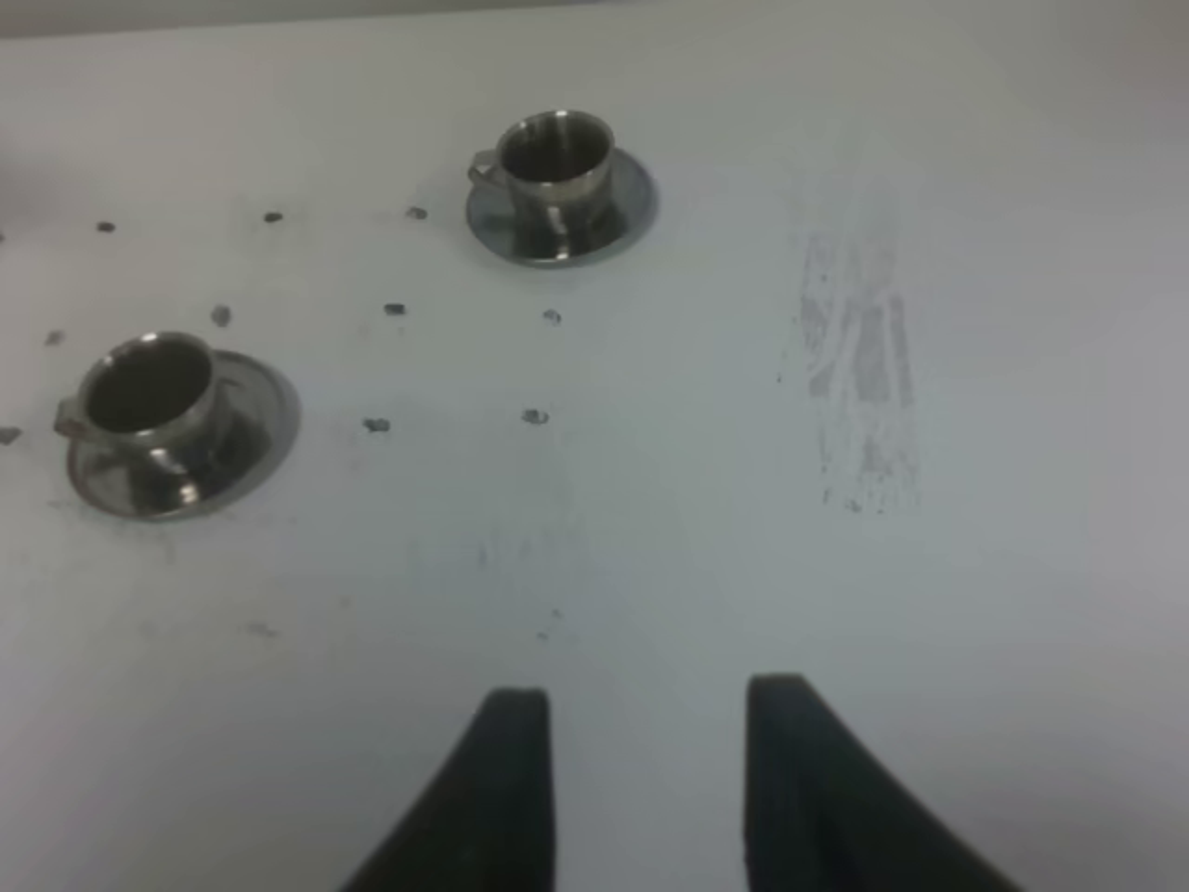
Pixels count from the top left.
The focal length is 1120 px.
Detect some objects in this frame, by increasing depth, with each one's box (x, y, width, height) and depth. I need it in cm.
1. metal cup: [54, 333, 178, 141], 48.1 cm
2. metal saucer: [67, 351, 232, 169], 49.3 cm
3. metal cup: [468, 110, 147, 146], 56.2 cm
4. metal saucer: [466, 149, 192, 119], 56.7 cm

